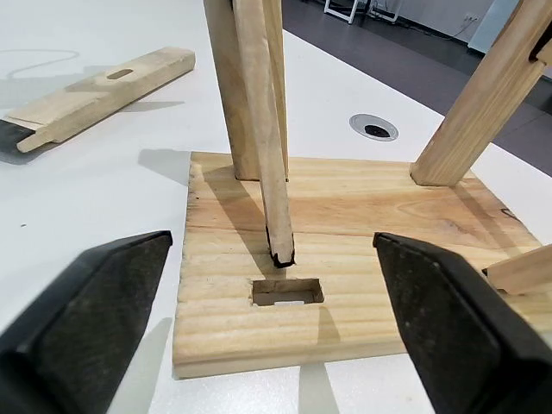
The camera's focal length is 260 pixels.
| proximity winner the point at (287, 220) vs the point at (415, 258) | the point at (415, 258) |
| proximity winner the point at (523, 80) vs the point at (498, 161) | the point at (523, 80) |
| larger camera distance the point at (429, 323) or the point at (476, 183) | the point at (476, 183) |
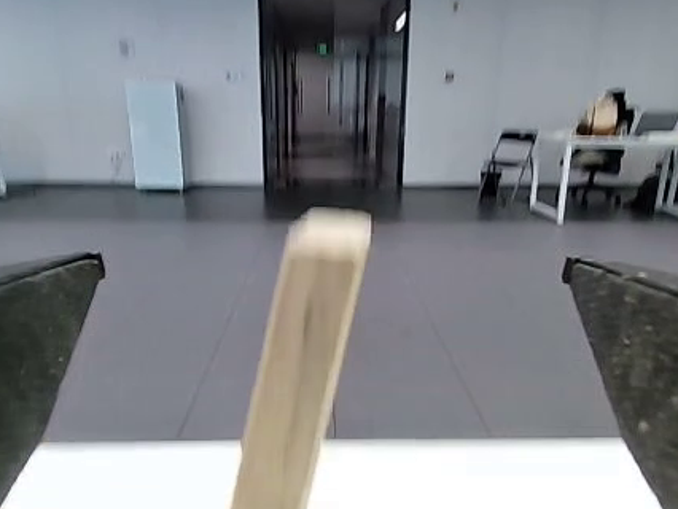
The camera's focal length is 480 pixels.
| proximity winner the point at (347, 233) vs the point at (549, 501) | the point at (347, 233) |
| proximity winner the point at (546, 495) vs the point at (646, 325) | the point at (646, 325) |
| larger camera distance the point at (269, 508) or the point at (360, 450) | the point at (360, 450) |
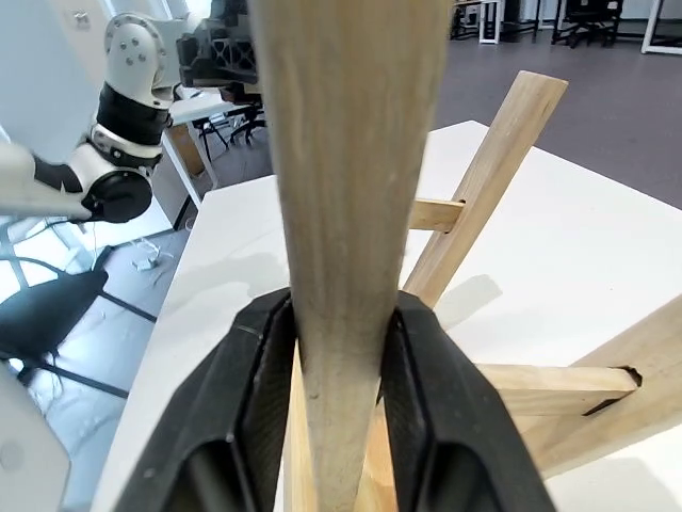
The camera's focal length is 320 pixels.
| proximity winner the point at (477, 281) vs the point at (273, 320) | the point at (273, 320) |
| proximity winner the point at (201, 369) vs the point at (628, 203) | the point at (201, 369) |
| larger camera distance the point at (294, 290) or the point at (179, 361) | the point at (179, 361) |
